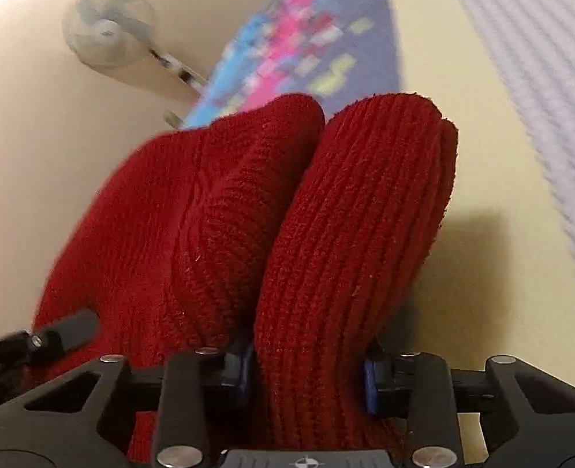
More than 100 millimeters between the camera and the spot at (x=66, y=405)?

No

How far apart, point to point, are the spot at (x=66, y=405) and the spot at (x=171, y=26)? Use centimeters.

224.9 centimeters

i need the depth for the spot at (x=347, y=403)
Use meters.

0.099 meters

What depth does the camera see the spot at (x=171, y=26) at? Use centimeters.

196.8 centimeters

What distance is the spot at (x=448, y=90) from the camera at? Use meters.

0.343 meters

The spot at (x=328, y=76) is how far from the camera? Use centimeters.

56.5 centimeters

